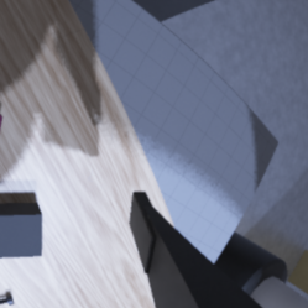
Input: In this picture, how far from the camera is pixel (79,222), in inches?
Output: Its depth is about 7.0in.
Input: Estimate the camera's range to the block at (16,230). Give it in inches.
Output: About 5.5in from the camera.
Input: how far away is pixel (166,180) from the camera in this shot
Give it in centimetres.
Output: The depth is 20.6cm.
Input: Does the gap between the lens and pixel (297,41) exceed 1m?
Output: Yes.
